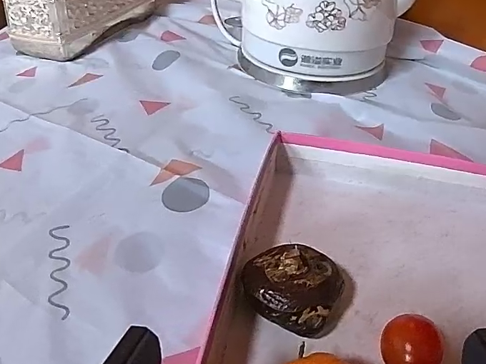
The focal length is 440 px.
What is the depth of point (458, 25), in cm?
46.6
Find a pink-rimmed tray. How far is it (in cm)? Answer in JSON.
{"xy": [481, 235], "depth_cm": 27.0}
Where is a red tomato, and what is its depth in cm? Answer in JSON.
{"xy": [411, 345], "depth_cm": 18.0}
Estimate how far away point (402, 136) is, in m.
0.339
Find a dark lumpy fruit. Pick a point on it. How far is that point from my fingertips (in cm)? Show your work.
Where the fingertips would meet: pixel (309, 323), depth ≈ 13.1 cm
Dark lumpy fruit: pixel (293, 292), depth ≈ 19.3 cm
Ahead = object depth − fingertip depth = 19.3 − 13.1 = 6.2 cm
Right of the fingertips ≈ -0.7 cm
Down from the fingertips ≈ 0.2 cm
Distance = √(ahead² + right² + down²) = √(6.2² + (-0.7)² + 0.2²) = 6.2 cm
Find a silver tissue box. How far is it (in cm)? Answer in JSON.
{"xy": [78, 1], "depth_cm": 38.6}
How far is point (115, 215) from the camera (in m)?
0.251
